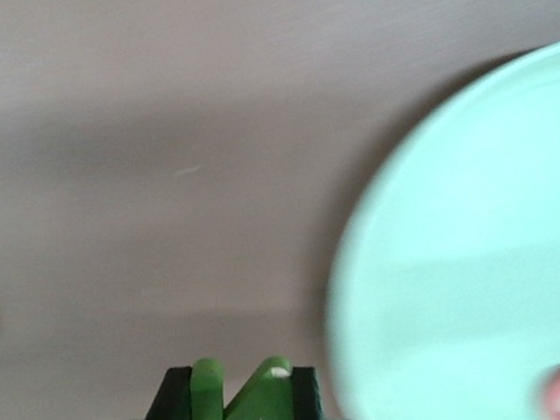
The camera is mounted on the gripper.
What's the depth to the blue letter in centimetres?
Not in view
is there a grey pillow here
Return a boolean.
False
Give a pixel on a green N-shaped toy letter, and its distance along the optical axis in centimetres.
(240,413), 15 cm
